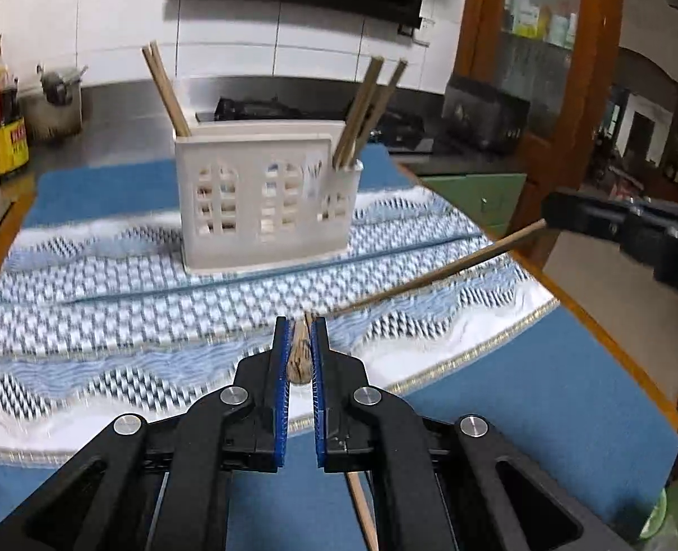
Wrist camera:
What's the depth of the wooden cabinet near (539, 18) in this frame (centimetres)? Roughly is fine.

I'd estimate 93 cm.

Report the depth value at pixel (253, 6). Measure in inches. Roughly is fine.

Its depth is about 32 in.

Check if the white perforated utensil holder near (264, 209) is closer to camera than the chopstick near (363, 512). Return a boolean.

False

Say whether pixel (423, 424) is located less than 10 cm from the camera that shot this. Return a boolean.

True

